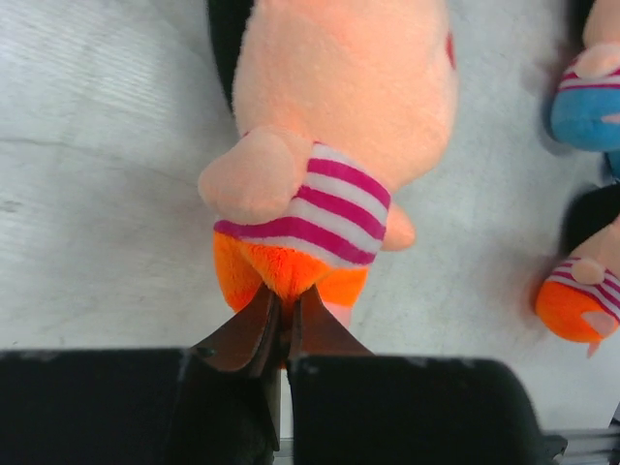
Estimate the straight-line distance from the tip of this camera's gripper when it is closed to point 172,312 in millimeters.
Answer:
126

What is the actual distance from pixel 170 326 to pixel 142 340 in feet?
0.058

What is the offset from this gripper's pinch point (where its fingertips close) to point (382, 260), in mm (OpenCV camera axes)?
(65, 2, 158)

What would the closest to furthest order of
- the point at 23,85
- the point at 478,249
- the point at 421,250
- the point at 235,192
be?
the point at 235,192
the point at 23,85
the point at 421,250
the point at 478,249

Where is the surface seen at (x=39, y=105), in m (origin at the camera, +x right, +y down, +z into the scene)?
(-0.133, -0.065, 0.186)

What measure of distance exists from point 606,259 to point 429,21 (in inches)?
14.12

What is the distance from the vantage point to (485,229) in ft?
1.167

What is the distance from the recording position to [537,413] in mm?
489

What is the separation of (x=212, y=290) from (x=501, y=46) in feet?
0.982

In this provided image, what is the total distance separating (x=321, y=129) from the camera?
0.124m

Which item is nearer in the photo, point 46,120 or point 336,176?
point 336,176

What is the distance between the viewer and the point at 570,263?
379 mm

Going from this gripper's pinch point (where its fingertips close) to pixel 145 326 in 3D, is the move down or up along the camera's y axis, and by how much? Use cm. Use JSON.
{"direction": "down", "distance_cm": 3.9}

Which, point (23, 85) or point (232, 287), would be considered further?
point (23, 85)

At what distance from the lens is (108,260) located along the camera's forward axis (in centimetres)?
21.7

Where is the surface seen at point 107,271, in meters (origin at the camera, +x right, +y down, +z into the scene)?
(-0.116, 0.020, 0.218)

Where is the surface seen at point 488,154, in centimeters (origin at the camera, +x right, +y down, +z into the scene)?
(15.9, -7.3, 33.4)

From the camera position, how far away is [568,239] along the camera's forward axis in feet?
1.382

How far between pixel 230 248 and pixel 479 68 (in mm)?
281

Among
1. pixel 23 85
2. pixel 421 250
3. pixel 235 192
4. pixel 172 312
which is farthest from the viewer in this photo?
pixel 421 250

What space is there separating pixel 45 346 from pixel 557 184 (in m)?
0.458

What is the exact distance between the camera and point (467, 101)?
0.308m

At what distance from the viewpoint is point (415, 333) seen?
347 mm

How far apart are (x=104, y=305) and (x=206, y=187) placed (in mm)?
147

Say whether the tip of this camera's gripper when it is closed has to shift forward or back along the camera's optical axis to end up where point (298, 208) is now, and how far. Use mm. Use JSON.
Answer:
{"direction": "back", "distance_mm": 30}

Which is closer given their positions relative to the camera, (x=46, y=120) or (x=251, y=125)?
(x=251, y=125)

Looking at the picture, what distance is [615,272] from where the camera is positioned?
0.359 metres
